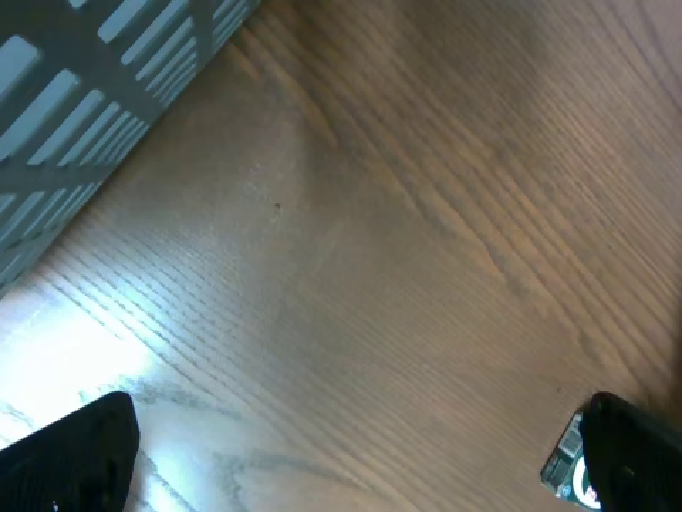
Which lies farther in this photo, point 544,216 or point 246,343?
point 544,216

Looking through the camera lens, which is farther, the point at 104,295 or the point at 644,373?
the point at 644,373

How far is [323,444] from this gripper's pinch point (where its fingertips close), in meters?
0.249

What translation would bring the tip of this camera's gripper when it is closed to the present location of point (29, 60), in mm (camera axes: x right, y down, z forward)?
(-71, -77, 9)

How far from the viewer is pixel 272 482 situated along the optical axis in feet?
1.046

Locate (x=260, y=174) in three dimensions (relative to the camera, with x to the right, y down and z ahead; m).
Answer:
(-0.050, -0.051, 0.293)

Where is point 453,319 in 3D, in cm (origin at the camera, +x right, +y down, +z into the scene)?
(8.2, 4.6, 33.2)

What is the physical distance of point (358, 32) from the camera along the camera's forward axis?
0.967 feet

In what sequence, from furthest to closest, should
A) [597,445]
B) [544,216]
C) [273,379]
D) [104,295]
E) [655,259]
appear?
1. [655,259]
2. [544,216]
3. [273,379]
4. [104,295]
5. [597,445]

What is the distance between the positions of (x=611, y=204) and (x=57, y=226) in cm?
37.5

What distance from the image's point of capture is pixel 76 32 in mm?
111

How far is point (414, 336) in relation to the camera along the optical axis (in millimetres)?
327

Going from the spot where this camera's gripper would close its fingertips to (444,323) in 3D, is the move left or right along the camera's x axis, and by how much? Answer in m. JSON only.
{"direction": "right", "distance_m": 0.072}

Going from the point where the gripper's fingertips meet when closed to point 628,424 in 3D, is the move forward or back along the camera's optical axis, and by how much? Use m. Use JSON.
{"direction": "back", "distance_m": 0.018}

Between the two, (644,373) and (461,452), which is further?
(644,373)

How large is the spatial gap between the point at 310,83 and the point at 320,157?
0.152 ft

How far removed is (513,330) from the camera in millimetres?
343

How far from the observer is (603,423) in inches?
3.20

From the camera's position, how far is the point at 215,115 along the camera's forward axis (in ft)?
0.930

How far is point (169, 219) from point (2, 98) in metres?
0.183

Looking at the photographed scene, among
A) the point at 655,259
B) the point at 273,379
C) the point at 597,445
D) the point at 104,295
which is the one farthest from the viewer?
the point at 655,259

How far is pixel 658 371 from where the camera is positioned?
1.235 ft

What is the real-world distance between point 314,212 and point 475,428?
0.204m

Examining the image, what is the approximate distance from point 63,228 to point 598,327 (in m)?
0.382

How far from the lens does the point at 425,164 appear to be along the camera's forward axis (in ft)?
1.030

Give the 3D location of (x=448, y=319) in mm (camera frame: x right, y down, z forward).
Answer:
(78, 46, 331)

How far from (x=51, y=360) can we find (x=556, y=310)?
0.347 metres
